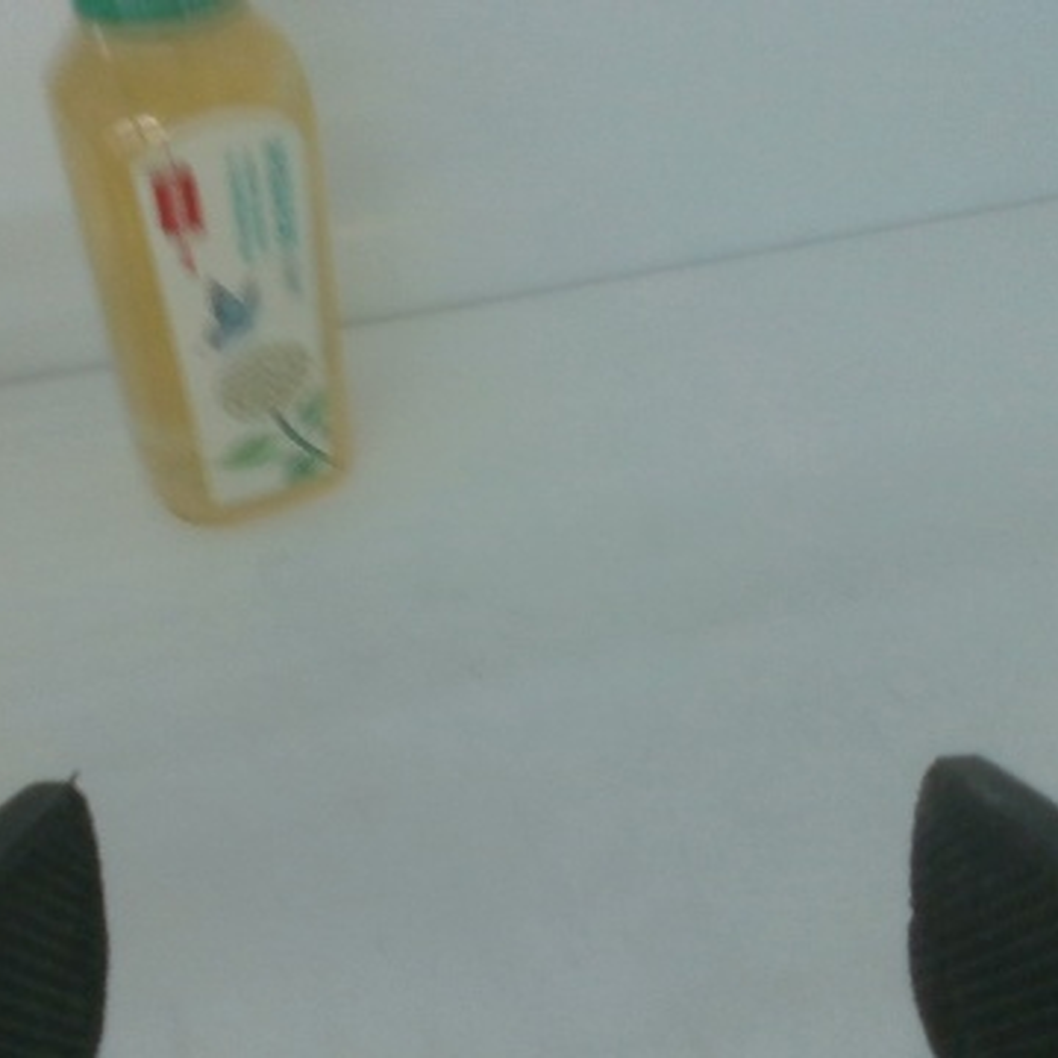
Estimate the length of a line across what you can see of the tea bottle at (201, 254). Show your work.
Real size ≈ 6.0 cm
Opposite edges: (94, 274), (328, 231)
Size in pixels = √((328 - 94)² + (274 - 231)²) = 238 px
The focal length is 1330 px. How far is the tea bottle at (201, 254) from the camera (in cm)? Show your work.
Distance = focal length · real size / size in pixels = 1330 · 6.0 / 238 = 33.5 cm
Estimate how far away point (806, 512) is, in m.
0.40
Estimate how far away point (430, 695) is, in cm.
34.7
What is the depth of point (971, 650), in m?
0.35
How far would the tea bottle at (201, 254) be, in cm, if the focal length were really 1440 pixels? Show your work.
Distance = focal length · real size / size in pixels = 1440 · 6.0 / 238 = 36.3 cm
